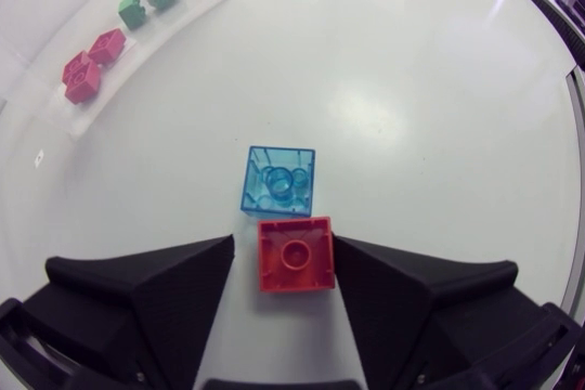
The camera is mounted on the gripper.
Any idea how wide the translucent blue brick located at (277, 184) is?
That'd be about 31 millimetres.
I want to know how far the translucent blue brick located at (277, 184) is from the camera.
About 115 millimetres.
